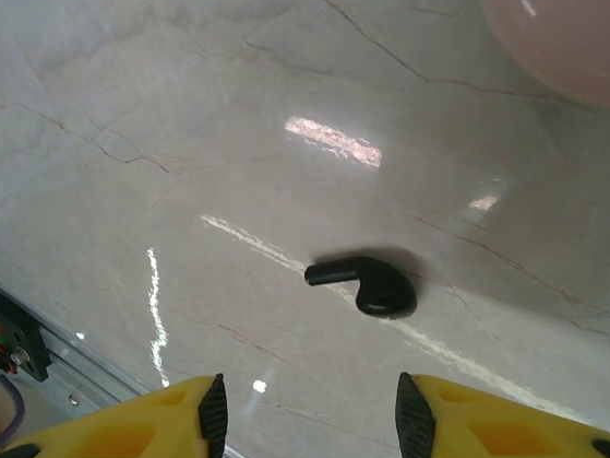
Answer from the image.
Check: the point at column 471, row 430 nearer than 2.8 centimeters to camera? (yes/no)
No.
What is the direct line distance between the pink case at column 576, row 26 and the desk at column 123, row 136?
That's roughly 12.8 centimeters.
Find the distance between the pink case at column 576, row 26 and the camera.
I'd say 5.5 centimeters.
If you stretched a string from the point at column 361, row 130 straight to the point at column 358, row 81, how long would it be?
Around 1.1 centimeters.
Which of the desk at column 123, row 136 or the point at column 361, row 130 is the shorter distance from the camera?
The point at column 361, row 130, I think.
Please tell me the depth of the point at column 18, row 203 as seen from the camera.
About 20.6 centimeters from the camera.
